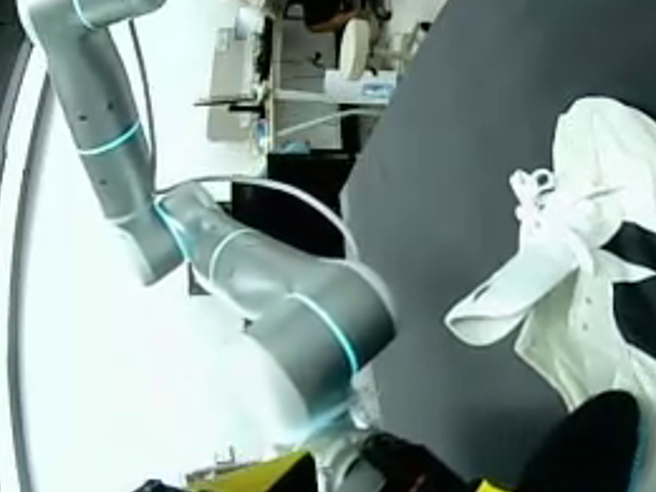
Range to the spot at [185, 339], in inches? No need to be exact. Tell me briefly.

The camera is separated from the spot at [185, 339] by 126 in.

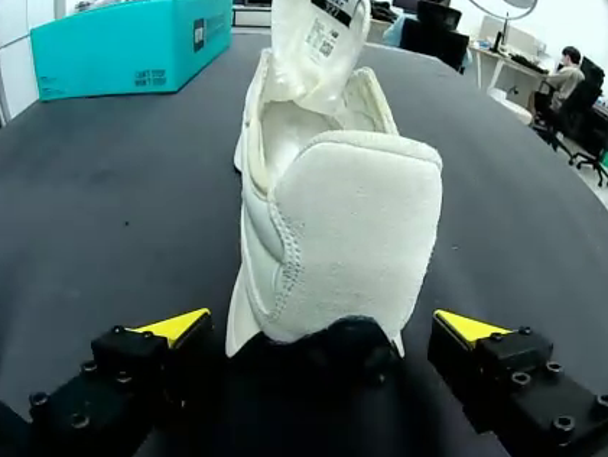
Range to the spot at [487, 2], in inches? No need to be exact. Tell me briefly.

The camera is separated from the spot at [487, 2] by 85 in.

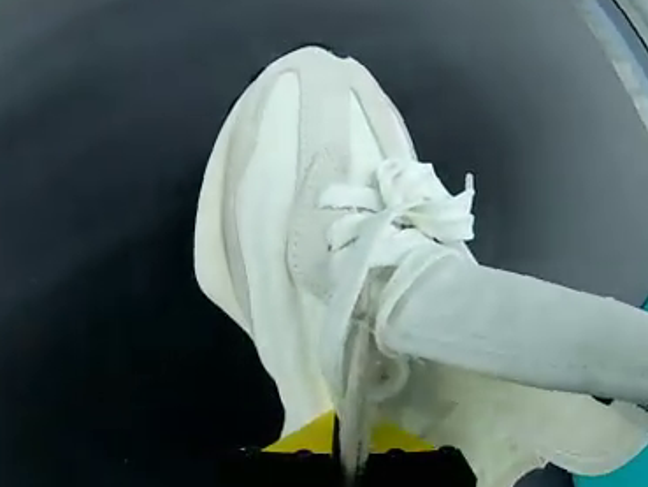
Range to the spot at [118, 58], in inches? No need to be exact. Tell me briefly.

The camera is separated from the spot at [118, 58] by 9 in.

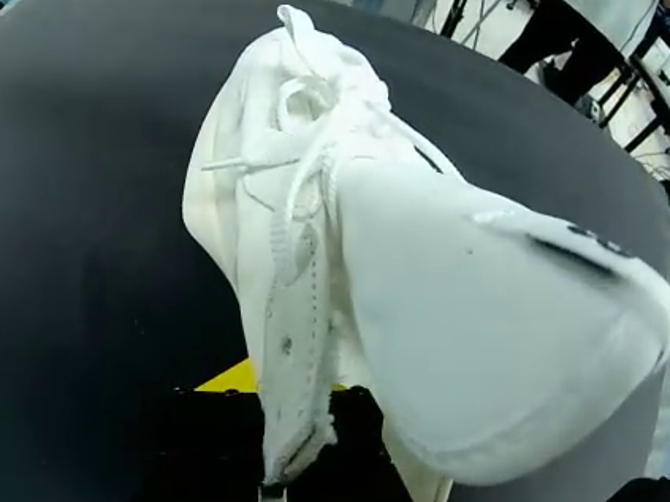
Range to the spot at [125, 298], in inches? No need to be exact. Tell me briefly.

The camera is separated from the spot at [125, 298] by 9 in.

